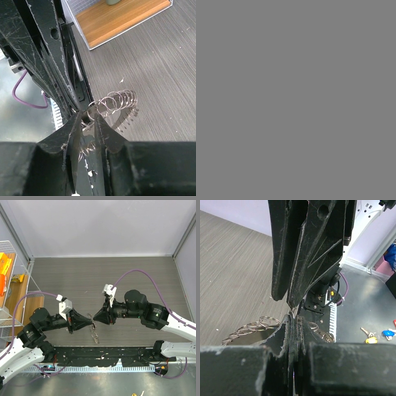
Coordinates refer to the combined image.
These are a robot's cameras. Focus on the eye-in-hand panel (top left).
1. How far back from the lens is the point at [20, 113]?
A: 12.9 centimetres B: 54.9 centimetres C: 113.3 centimetres D: 26.6 centimetres
B
2. How far away does the point at [116, 103] sit from the point where this was shot?
A: 18.1 centimetres B: 37.9 centimetres C: 8.6 centimetres D: 4.1 centimetres
A
3. what depth is the point at [22, 112] at
A: 54.7 centimetres B: 32.1 centimetres
A
4. Between the point at [0, 37] and the point at [18, 94], which is at greater depth?
A: the point at [18, 94] B: the point at [0, 37]
A
5. how far away is the point at [21, 184] from the point at [0, 37]
A: 5.3 centimetres B: 8.9 centimetres C: 14.9 centimetres D: 3.1 centimetres
C
6. Estimate how far from the lens the point at [21, 184] is.
A: 3.5 centimetres B: 12.4 centimetres C: 1.8 centimetres D: 6.5 centimetres
A
7. Could you estimate how far the point at [112, 106] is from the camera?
A: 5.4 centimetres B: 18.1 centimetres C: 2.9 centimetres D: 9.8 centimetres
B
8. I'm wondering how far the point at [20, 113] is from the point at [18, 94].
A: 4.9 centimetres B: 3.1 centimetres C: 7.8 centimetres D: 12.4 centimetres
C
